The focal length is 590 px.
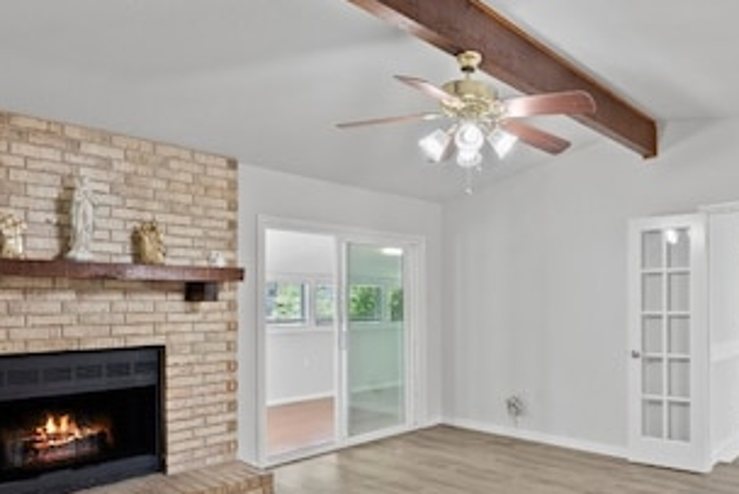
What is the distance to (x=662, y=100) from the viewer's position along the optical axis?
163 inches

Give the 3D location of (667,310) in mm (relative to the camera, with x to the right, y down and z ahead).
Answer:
(2518, 530, 4595)

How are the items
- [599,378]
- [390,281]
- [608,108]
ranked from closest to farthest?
[608,108] < [599,378] < [390,281]

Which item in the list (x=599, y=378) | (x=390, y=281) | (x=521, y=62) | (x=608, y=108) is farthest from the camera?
(x=390, y=281)

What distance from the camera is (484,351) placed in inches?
240

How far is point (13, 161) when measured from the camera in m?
4.12

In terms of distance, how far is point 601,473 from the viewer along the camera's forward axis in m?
4.35

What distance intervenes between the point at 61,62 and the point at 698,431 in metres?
4.84

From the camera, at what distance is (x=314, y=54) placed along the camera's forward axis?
3573 millimetres

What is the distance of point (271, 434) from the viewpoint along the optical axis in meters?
6.22

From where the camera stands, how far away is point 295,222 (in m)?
5.42

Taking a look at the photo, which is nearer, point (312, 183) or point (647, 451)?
point (647, 451)

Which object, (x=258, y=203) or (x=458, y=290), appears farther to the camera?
(x=458, y=290)

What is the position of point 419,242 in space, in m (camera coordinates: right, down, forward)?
(0.59, -0.02, 6.43)

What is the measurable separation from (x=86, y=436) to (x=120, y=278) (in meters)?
1.16

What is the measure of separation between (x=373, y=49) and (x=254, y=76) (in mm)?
755

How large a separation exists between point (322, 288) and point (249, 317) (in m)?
3.46

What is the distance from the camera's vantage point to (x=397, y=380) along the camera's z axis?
631cm

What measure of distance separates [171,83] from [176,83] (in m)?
0.03

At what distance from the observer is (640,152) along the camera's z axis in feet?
15.1

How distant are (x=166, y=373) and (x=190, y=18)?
2.51 metres

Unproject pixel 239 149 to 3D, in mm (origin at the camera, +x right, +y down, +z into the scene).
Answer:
(-917, -691, 4901)
